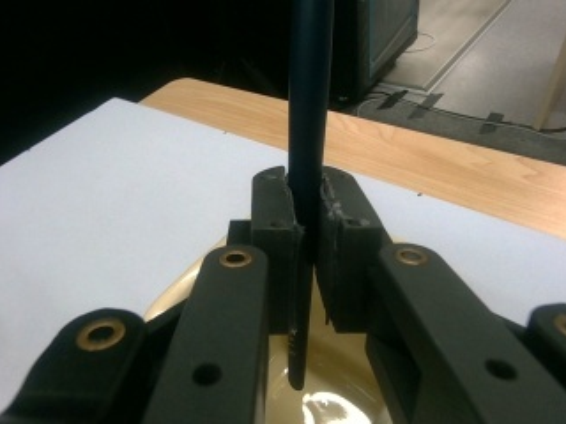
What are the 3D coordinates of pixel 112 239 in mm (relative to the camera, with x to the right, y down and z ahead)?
(-138, 22, 306)

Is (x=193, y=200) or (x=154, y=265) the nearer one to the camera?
(x=154, y=265)

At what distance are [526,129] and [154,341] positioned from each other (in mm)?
1621

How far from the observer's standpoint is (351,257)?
81 millimetres

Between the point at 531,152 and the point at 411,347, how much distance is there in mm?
1495

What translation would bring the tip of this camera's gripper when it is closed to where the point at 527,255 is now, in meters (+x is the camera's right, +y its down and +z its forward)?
(0.146, 0.020, 0.128)

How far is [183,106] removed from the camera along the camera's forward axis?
48.6cm

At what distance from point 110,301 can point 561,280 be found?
0.284 metres

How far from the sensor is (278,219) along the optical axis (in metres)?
0.083

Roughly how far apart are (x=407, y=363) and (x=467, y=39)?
2255 mm

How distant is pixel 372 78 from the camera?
65.69 inches

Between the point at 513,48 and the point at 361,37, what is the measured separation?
872mm

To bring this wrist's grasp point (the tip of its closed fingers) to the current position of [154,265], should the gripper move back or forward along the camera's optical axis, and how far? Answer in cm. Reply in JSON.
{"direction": "forward", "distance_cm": 16.7}

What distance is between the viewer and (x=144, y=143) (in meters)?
0.398

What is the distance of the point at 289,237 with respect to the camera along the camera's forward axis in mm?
80

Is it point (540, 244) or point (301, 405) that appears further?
point (540, 244)

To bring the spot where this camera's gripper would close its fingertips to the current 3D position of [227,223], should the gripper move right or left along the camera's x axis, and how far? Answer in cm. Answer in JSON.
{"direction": "left", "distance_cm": 4.9}

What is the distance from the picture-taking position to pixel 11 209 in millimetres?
351

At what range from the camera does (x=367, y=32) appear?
145.8 centimetres

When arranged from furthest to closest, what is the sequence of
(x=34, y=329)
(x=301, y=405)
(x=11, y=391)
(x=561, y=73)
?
(x=561, y=73) → (x=34, y=329) → (x=11, y=391) → (x=301, y=405)

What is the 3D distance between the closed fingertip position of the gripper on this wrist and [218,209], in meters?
0.208

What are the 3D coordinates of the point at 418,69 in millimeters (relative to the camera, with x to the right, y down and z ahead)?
(631, -667, 1811)

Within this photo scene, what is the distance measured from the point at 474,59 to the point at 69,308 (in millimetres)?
2007

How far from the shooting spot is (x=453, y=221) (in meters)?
0.268

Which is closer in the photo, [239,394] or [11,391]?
[239,394]

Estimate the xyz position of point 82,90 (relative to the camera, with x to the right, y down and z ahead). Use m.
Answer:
(-0.395, -0.238, 0.741)

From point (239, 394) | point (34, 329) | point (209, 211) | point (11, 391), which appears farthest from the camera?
point (209, 211)
